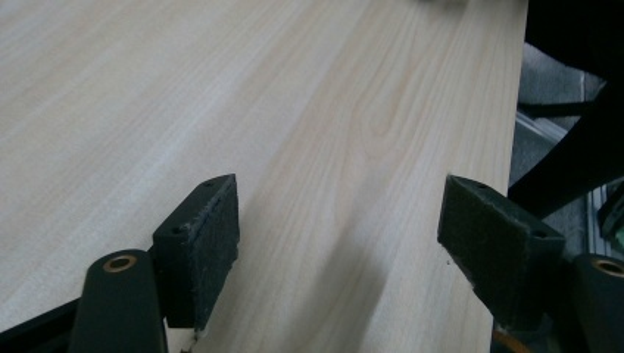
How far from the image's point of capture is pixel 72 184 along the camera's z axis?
10.4 cm

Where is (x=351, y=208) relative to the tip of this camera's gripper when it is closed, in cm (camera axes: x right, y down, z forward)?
(0.6, 0.5, 1.7)

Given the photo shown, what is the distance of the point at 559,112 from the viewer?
42.88 inches

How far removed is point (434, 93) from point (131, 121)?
15.0cm

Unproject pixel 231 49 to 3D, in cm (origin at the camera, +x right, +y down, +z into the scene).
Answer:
(-3.7, -6.0, 14.9)

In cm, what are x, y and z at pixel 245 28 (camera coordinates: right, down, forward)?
(-3.3, -7.3, 15.7)

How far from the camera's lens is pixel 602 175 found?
0.344 meters

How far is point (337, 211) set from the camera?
12.8 centimetres

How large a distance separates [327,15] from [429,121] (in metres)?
0.082

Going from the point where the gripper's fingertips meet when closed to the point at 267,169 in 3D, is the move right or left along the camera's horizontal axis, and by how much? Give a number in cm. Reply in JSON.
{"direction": "left", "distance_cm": 2.7}

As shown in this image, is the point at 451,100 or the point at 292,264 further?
the point at 451,100

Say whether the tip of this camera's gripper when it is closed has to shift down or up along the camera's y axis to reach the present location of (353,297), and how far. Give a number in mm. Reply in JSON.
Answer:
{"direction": "down", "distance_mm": 36}

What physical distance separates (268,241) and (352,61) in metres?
0.107

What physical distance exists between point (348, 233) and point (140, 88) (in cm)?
10.0

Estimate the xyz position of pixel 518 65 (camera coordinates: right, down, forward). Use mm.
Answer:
(140, -76, 215)

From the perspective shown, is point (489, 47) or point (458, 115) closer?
point (458, 115)

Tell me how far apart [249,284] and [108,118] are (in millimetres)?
80

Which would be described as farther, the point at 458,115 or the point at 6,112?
the point at 458,115

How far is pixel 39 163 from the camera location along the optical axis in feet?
0.341

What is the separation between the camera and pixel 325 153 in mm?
138

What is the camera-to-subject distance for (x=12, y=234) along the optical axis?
9.4 centimetres

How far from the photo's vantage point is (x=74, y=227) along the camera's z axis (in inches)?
3.90

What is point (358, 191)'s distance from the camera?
0.441 feet

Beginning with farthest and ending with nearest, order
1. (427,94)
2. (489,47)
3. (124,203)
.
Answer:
(489,47)
(427,94)
(124,203)

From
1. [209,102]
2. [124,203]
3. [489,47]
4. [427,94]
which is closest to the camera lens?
[124,203]

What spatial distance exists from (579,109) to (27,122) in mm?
1371

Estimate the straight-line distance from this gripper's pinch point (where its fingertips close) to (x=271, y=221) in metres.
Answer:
0.027
